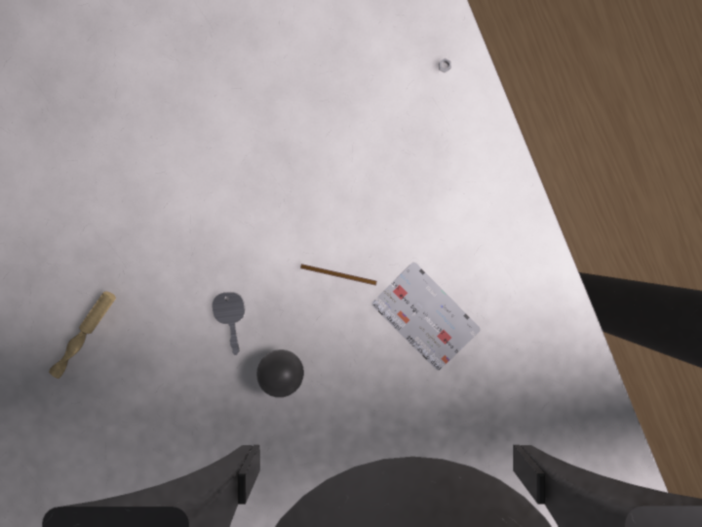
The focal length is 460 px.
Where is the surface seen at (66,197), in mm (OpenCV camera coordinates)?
(-247, -57, 401)

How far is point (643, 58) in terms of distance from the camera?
120.9 cm

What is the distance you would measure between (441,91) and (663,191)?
112.2 centimetres

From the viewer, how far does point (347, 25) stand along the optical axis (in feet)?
1.295

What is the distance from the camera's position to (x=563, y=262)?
16.04 inches

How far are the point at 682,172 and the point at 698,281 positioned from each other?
0.972ft

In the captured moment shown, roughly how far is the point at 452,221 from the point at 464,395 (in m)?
0.156

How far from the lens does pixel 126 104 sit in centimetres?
39.7

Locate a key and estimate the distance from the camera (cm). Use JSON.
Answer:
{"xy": [229, 314], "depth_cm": 40.4}

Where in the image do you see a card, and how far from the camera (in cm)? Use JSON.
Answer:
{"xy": [426, 316], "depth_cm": 40.8}

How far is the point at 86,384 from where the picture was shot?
41.0 centimetres

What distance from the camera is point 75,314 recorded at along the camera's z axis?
1.334 ft

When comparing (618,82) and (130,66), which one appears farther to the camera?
(618,82)

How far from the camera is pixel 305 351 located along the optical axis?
1.346 ft

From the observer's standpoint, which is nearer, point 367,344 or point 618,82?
point 367,344

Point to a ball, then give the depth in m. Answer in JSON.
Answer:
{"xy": [280, 373], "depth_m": 0.372}

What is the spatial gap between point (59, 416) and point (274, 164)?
29.4 cm

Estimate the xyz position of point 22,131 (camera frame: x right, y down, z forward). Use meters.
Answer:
(-0.282, -0.114, 0.398)

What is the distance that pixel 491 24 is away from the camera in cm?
120.2

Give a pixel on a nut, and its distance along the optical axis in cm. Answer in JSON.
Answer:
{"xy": [446, 61], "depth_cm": 39.5}
